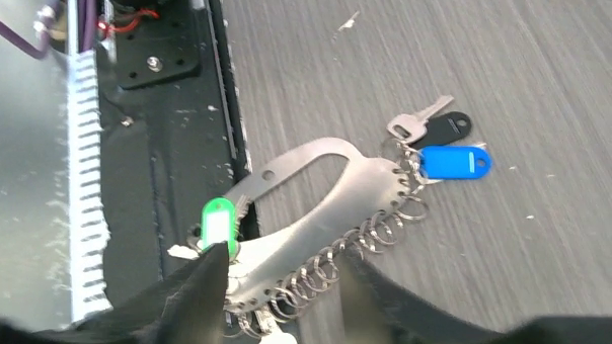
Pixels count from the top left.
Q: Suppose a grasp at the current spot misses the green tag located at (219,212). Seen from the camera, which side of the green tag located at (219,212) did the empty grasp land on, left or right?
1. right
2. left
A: 1
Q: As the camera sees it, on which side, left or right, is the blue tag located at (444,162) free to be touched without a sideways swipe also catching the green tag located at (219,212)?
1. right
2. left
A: 1
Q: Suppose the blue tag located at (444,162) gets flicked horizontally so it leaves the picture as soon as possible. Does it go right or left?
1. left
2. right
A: 2
